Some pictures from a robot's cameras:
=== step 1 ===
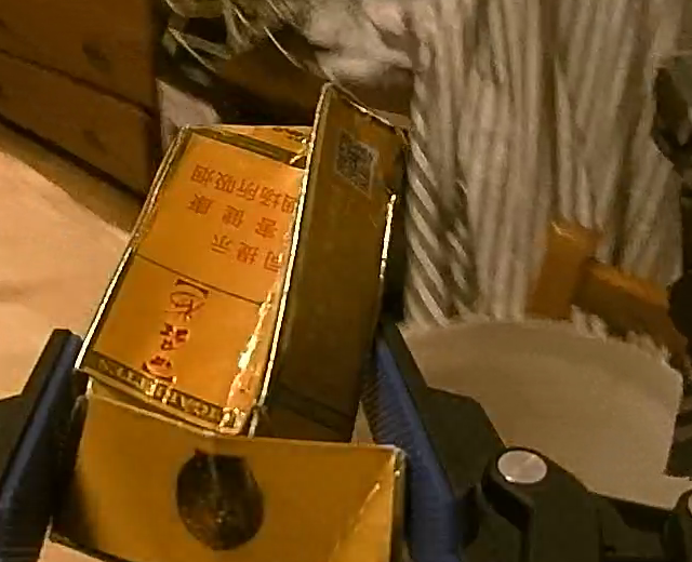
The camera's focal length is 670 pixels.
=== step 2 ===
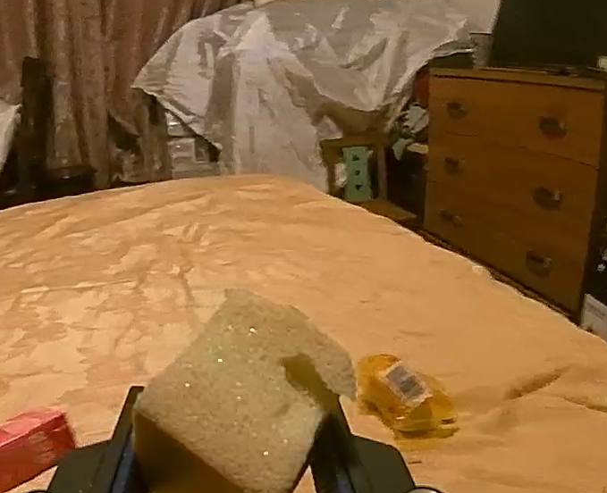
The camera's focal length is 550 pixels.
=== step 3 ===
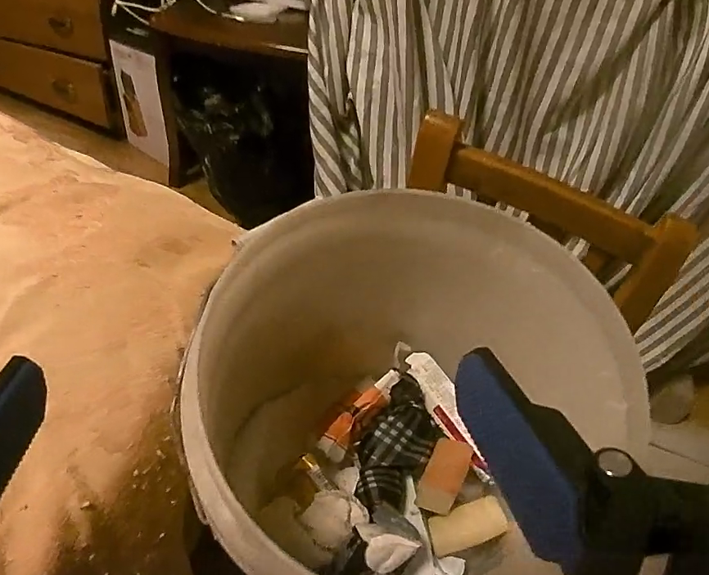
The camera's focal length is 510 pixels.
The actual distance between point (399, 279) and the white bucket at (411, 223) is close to 4.7 cm.
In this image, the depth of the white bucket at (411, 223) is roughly 32.7 cm.
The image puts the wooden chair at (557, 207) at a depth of 38.8 cm.
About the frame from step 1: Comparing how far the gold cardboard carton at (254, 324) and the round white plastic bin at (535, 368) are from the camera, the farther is the round white plastic bin.
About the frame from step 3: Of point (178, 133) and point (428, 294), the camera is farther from point (178, 133).
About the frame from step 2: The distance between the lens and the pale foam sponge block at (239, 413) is 8.1 cm.
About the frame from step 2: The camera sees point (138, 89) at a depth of 230.9 cm.
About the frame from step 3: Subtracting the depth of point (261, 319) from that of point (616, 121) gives 30.6 cm.
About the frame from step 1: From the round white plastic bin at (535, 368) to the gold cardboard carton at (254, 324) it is 28.1 cm.
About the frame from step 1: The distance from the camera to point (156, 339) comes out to 9.9 cm.
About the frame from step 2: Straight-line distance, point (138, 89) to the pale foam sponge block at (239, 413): 245.3 cm.
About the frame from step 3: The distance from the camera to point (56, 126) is 120.9 cm.
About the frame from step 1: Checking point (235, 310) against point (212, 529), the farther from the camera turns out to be point (235, 310).
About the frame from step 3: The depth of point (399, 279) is 35.7 cm.
